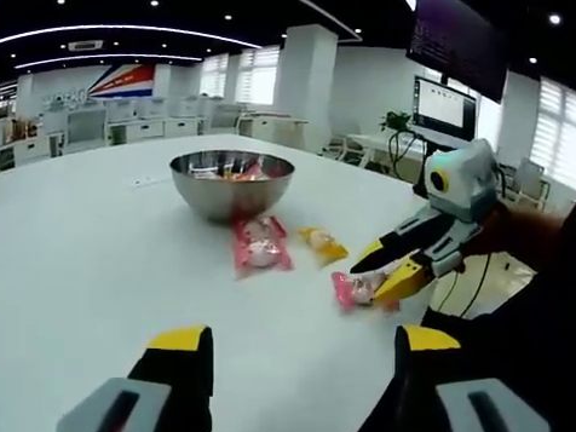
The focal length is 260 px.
Operator: How much distance separates the camera from the surface at (x=232, y=346)?
A: 110 millimeters B: 63 millimeters C: 194 millimeters D: 36 millimeters
Robot: C
Operator: How far does the camera sit from the surface at (x=378, y=179)?
A: 1970 millimeters B: 3143 millimeters C: 774 millimeters D: 1235 millimeters
Robot: C
Operator: Who's closer to the camera, the surface at (x=255, y=245) or the surface at (x=404, y=240)?
A: the surface at (x=404, y=240) B: the surface at (x=255, y=245)
Robot: A
Operator: Is it the surface at (x=217, y=73) or the surface at (x=447, y=403) that's farther from the camera?
A: the surface at (x=217, y=73) B: the surface at (x=447, y=403)
Robot: A
Operator: Check whether the distance from the camera to the surface at (x=235, y=405) is below 60 millimeters.
A: Yes B: No
Robot: B
Operator: how far the surface at (x=217, y=73) from the surface at (x=232, y=346)
A: 4435 millimeters B: 2845 millimeters C: 6913 millimeters D: 10776 millimeters
Robot: C
